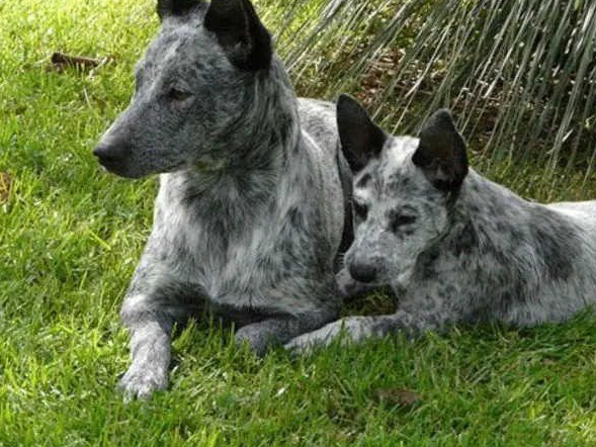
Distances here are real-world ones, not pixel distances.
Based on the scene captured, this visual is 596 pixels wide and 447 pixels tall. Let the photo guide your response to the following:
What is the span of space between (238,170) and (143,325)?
0.59 metres

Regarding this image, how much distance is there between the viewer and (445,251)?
389 centimetres

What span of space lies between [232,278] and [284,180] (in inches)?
14.5

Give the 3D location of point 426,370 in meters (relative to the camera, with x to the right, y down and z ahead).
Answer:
(0.39, 0.45, 3.55)

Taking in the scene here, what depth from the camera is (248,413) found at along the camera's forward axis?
3.31 metres

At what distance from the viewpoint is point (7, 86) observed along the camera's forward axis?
5.34m

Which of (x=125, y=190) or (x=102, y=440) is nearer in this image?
(x=102, y=440)

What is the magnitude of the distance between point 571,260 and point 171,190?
1.43m

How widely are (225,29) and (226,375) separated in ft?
3.48

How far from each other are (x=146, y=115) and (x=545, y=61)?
1.53 meters

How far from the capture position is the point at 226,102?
3549 millimetres

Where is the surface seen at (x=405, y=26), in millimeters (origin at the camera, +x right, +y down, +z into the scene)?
(485, -891, 5185)

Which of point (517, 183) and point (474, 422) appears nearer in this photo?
point (474, 422)

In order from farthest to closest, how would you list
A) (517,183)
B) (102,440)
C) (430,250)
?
(517,183)
(430,250)
(102,440)

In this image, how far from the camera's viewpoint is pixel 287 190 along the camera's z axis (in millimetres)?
3814

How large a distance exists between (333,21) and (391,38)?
0.24 meters

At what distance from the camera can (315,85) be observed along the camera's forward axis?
5.27 metres

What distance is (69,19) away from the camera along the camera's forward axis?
619cm

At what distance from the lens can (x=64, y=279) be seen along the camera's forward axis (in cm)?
401

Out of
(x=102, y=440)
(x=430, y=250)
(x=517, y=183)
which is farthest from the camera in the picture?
(x=517, y=183)

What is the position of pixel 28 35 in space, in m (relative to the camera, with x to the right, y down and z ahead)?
(-1.41, -0.98, 5.95)

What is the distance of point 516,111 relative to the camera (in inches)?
173
